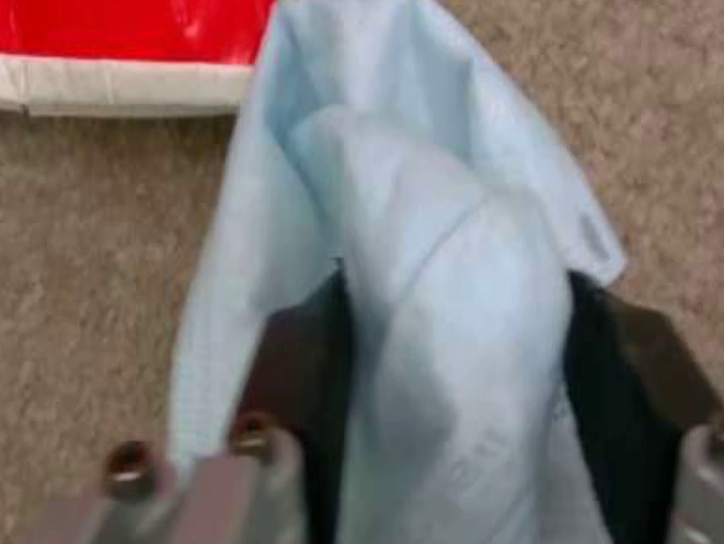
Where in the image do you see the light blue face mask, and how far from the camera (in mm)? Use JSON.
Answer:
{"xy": [428, 275], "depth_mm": 105}

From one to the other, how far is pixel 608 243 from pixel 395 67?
0.174 feet

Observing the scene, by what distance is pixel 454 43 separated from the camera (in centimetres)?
12.2

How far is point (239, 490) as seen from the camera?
0.07 m

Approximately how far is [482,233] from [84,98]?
88mm

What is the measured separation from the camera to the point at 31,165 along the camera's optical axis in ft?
0.49

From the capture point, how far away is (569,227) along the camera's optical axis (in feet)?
0.40

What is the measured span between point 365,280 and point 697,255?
0.255ft

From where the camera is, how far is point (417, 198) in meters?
0.11

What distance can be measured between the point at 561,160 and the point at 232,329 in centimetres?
7.1

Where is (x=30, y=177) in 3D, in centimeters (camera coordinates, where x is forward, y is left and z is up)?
(14.9, 7.8, 1.6)

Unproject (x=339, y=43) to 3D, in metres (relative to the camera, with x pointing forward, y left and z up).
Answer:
(0.123, 0.004, 0.034)

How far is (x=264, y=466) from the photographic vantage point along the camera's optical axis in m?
0.08

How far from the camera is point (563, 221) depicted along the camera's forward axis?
122 millimetres

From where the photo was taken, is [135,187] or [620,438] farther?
[135,187]

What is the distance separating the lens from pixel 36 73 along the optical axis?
137 mm

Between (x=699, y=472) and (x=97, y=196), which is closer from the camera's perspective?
(x=699, y=472)
